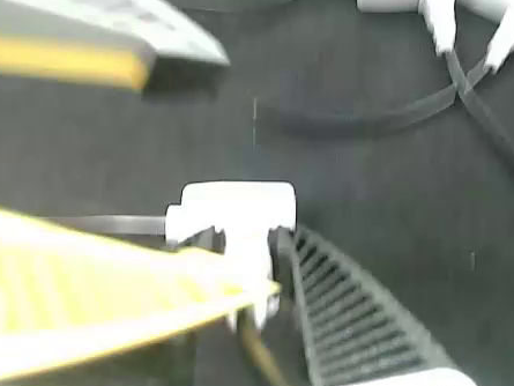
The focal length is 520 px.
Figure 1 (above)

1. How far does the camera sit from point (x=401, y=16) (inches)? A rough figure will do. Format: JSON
{"value_in": 11}
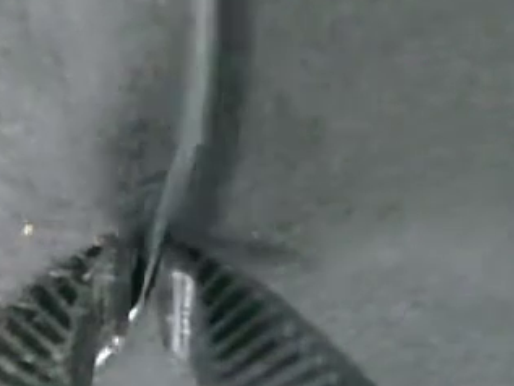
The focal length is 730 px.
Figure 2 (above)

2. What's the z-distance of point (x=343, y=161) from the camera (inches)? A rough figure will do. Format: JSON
{"value_in": 5}
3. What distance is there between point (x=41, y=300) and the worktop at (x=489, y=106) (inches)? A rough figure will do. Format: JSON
{"value_in": 3}
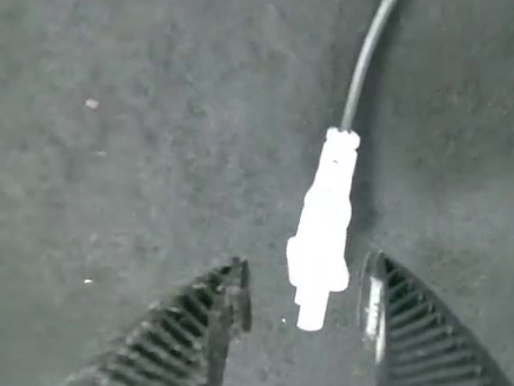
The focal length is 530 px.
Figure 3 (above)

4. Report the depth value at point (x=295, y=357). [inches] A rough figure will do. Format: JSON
{"value_in": 7}
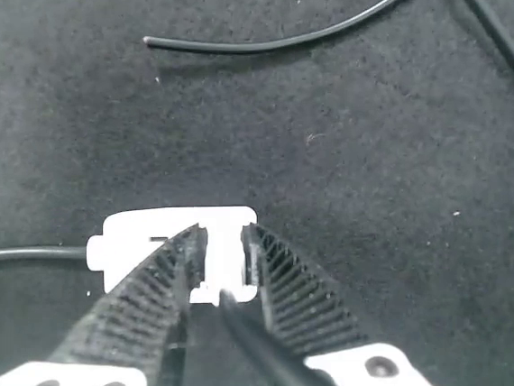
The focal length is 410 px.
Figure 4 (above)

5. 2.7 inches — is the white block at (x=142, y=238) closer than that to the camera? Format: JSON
{"value": false}
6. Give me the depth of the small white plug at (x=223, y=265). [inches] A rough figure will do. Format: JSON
{"value_in": 5}
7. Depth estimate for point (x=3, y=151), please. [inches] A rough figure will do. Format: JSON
{"value_in": 6}
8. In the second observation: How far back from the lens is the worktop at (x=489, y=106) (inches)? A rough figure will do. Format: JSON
{"value_in": 4}
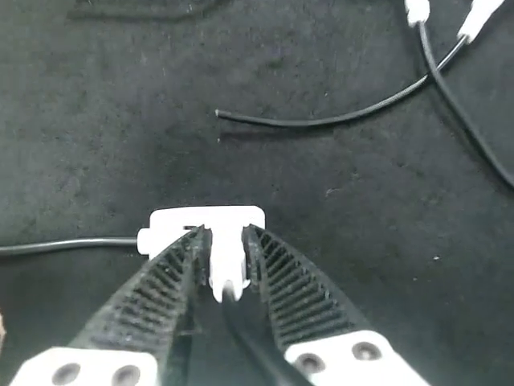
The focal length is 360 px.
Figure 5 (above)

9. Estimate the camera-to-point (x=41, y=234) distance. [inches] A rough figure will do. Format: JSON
{"value_in": 7}
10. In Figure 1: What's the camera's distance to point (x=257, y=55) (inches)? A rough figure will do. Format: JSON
{"value_in": 10}
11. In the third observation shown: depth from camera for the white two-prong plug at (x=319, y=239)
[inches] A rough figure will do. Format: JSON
{"value_in": 5}
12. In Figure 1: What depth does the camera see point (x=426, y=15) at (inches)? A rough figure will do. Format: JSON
{"value_in": 10}
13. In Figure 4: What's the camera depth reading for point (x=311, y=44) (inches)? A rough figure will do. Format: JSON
{"value_in": 6}
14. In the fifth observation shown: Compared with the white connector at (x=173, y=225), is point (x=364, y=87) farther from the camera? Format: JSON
{"value": true}
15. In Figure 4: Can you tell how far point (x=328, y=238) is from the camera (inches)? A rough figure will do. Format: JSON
{"value_in": 6}
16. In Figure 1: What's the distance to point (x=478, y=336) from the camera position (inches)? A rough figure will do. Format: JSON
{"value_in": 9}
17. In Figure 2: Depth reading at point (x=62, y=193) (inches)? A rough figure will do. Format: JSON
{"value_in": 5}
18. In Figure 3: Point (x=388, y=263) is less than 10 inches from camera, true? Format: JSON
{"value": true}
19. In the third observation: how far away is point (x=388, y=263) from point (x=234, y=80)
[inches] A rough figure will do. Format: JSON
{"value_in": 2}
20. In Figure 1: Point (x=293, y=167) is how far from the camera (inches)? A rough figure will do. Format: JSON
{"value_in": 10}
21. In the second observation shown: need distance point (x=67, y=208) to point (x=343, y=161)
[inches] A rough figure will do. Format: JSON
{"value_in": 2}
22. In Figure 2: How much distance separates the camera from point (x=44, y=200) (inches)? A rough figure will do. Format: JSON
{"value_in": 5}
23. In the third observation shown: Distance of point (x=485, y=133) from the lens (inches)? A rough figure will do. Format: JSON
{"value_in": 5}
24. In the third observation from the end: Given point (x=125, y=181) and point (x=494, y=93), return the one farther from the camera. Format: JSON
{"value": "point (x=125, y=181)"}
